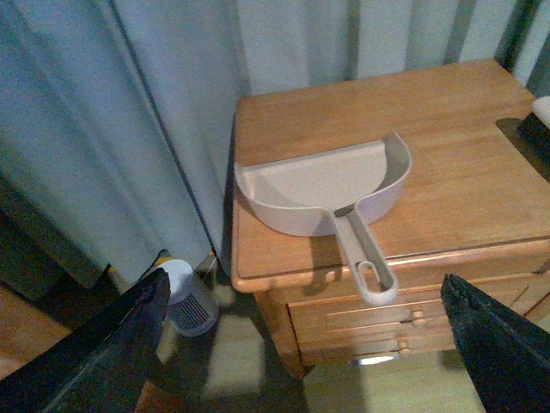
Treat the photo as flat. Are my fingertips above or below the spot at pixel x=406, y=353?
Above
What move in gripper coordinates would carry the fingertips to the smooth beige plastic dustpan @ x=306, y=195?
Right by 3.3 cm, down by 14.0 cm, forward by 32.5 cm
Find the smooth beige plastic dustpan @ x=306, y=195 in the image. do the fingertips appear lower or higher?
Lower
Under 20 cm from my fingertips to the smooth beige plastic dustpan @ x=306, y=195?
No
